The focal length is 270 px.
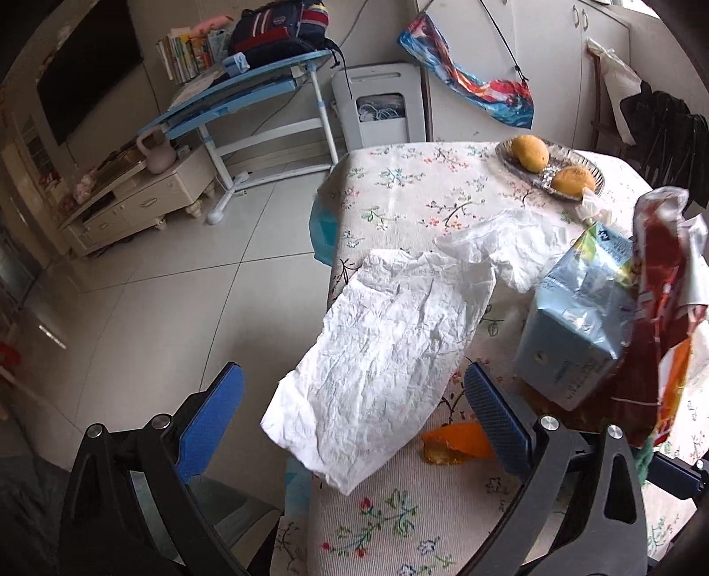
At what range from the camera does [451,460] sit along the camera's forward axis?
112 mm

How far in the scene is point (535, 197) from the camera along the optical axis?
230mm

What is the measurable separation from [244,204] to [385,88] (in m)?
0.821

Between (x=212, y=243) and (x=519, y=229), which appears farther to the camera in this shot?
(x=212, y=243)

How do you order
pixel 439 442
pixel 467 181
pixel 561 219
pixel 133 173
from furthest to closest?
pixel 133 173 → pixel 467 181 → pixel 561 219 → pixel 439 442

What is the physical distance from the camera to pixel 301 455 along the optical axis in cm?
12.3

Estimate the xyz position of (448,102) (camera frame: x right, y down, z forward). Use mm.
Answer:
(395, -765, 886)

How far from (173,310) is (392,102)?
1.181 m

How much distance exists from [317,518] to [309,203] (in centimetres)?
108.4

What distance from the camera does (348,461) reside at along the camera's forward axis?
0.408ft

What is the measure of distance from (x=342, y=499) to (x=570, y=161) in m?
0.441

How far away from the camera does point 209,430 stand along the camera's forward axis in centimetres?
7.7

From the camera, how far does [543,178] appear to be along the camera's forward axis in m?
0.237

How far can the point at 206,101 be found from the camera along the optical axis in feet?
2.348

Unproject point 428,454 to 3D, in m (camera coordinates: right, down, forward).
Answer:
(0.039, 0.085, 0.117)

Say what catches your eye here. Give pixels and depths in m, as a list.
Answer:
- crumpled white paper sheet [390, 350]: 0.163 m
- fruit basket [550, 169]: 0.253 m
- pale tiled floor [155, 310]: 0.877 m
- blue study desk [248, 89]: 0.709 m
- white TV cabinet [146, 195]: 1.064 m

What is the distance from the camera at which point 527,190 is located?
23.8 centimetres

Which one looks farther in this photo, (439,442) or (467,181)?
(467,181)
